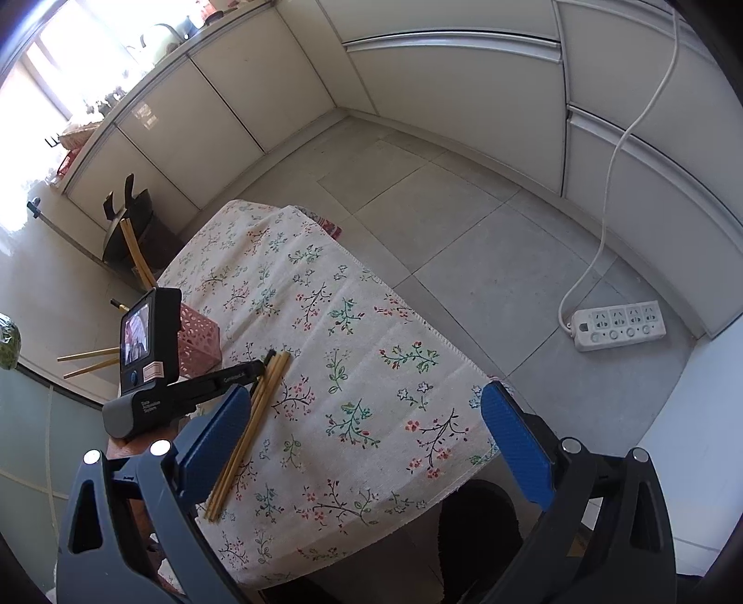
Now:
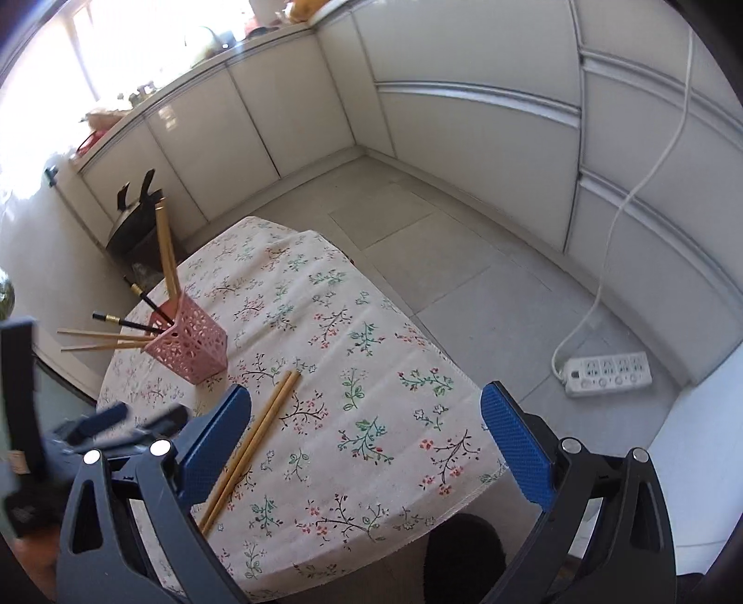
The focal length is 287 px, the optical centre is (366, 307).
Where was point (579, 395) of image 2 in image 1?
[589, 349]
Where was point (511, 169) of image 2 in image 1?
[496, 113]
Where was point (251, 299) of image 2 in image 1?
[237, 287]
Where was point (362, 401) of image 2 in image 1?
[346, 383]
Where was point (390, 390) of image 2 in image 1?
[373, 370]
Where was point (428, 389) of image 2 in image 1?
[411, 366]
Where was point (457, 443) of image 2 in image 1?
[443, 424]
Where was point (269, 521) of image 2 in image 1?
[272, 508]
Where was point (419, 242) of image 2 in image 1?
[411, 198]
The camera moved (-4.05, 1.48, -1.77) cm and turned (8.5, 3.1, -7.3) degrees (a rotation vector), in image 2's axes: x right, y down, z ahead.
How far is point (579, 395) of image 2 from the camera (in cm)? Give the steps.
Match in image 1: (589, 349)
Lens distortion: too large to triangulate
Estimated depth ≈ 40.3 cm
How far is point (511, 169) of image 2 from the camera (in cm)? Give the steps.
Match in image 1: (496, 113)
Lens distortion: too large to triangulate
Estimated depth ≈ 52.8 cm
